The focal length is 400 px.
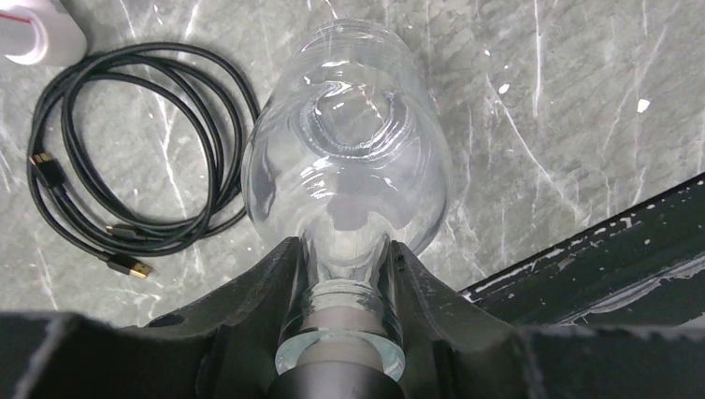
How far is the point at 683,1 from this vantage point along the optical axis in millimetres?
274

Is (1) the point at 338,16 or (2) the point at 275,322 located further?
(1) the point at 338,16

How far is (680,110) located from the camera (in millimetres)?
293

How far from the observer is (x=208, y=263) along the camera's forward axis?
0.338 meters

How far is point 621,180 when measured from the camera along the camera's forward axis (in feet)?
1.013

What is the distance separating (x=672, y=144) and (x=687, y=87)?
0.042 metres

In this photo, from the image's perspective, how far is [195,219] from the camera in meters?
0.312

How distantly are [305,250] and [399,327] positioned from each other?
0.041 metres

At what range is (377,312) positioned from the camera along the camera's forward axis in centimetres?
11.2

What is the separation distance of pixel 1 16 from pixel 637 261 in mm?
464

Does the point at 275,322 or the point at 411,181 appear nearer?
the point at 275,322

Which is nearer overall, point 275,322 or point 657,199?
point 275,322

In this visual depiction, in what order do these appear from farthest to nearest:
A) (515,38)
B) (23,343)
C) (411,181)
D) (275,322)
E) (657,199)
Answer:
(657,199) > (515,38) > (411,181) > (275,322) > (23,343)

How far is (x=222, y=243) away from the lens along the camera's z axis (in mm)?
333

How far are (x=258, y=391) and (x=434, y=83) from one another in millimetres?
256

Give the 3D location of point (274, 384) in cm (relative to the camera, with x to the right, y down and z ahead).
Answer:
(-1.8, 4.2, 9.2)

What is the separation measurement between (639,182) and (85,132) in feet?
1.414

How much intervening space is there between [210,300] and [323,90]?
9.8 cm

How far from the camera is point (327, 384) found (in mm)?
85

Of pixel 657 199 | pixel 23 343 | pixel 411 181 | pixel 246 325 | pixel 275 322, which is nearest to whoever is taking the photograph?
pixel 23 343

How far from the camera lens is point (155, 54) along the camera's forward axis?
295 millimetres

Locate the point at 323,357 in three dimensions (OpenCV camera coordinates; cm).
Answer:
(-0.7, 3.7, 9.4)

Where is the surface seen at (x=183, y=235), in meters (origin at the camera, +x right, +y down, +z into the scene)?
(-0.132, 0.029, 0.319)
